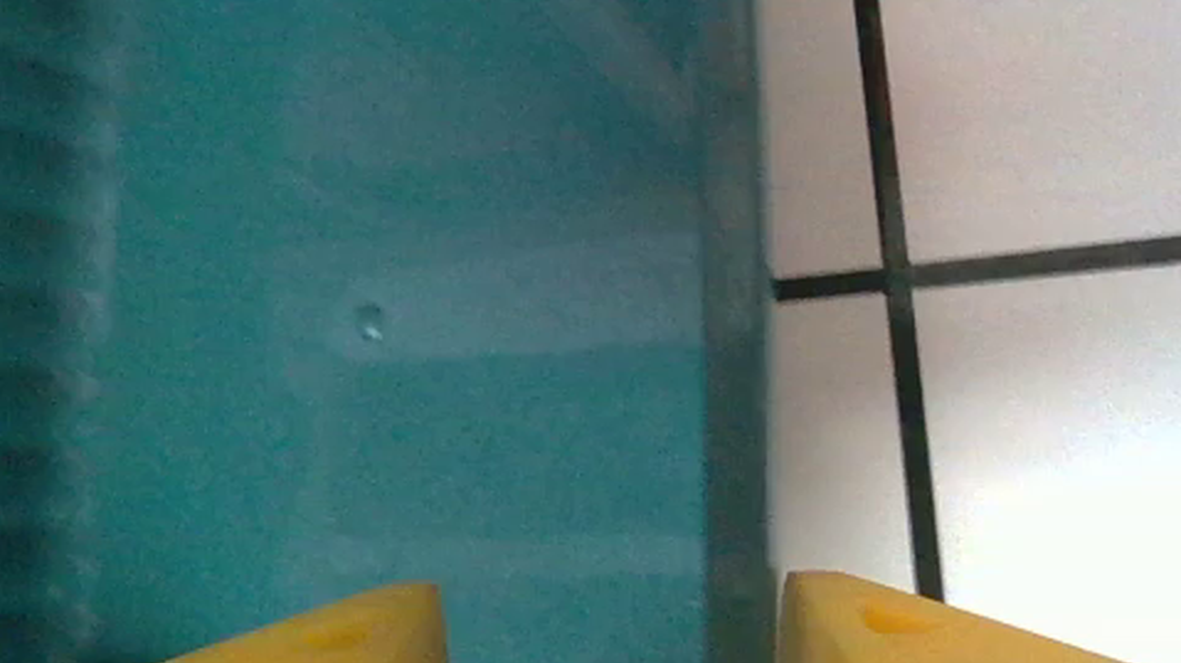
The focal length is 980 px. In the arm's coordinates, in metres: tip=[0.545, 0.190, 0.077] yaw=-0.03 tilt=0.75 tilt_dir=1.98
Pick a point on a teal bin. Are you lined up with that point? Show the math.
Teal bin: at (114, 141)
Spot straight below the gripper: (754, 567)
Error right in the image ≈ -0.136 m
Error up in the image ≈ 0.088 m
Image right, in the arm's axes = (cos(yaw), sin(yaw)) = (cos(-0.03), sin(-0.03)) = (1.000, -0.030)
Image up, in the arm's axes = (-sin(yaw), cos(yaw)) = (0.030, 1.000)
Move = error right * image right + error up * image up = -0.136 * (1.000, -0.030) + 0.088 * (0.030, 1.000) = (-0.133, 0.092) m
New position = tip + move = (0.545, 0.190) + (-0.133, 0.092) = (0.412, 0.282) m
Distance to move = sqrt((-0.133)^2 + 0.092^2) = 0.162 m
Lined up (within 0.02 m)? 0.162 >= 0.02, so no
